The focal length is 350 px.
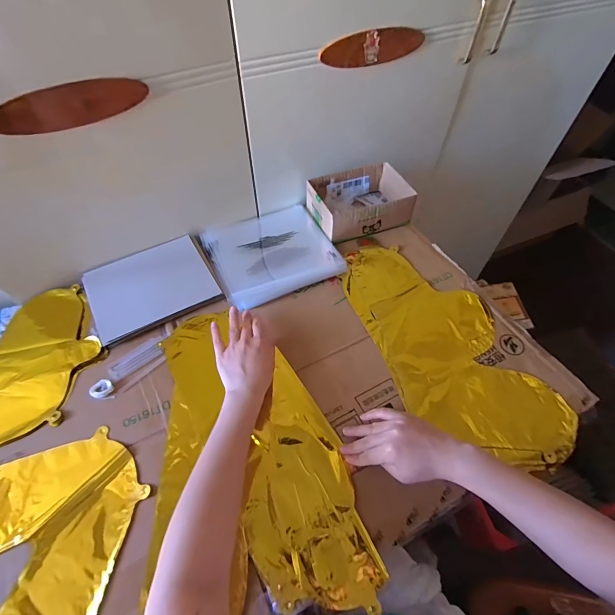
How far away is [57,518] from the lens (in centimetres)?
42.0

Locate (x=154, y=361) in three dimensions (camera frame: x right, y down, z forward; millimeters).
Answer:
(-236, 84, 543)

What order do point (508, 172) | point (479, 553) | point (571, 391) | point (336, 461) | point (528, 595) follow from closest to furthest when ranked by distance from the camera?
1. point (336, 461)
2. point (571, 391)
3. point (528, 595)
4. point (479, 553)
5. point (508, 172)

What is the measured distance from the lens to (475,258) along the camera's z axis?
4.741ft

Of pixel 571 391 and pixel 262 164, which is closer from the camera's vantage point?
pixel 571 391

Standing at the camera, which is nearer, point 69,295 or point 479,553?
point 69,295

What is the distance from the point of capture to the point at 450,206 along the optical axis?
53.63 inches

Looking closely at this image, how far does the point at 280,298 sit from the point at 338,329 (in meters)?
0.115

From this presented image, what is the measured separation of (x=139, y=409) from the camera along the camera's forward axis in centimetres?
50.0

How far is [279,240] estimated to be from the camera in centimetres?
69.0

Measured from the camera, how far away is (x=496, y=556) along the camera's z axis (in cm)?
72.0

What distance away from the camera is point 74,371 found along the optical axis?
0.530 meters

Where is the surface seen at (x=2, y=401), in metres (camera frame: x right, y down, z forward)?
(-0.433, 0.134, 0.499)

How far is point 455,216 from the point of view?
54.22 inches

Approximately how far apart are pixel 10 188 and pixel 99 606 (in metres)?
0.555

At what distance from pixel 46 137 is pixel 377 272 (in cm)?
56.1

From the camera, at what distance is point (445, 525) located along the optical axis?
78.1cm

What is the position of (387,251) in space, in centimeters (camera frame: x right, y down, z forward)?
(15.6, -11.0, 68.3)

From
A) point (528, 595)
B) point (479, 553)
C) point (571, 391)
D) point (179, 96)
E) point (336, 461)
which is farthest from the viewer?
point (479, 553)

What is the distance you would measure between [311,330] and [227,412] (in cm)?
20.6

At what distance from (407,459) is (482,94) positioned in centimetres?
116.1

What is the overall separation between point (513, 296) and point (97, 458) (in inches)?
44.81

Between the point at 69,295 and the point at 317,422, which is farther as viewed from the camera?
the point at 69,295
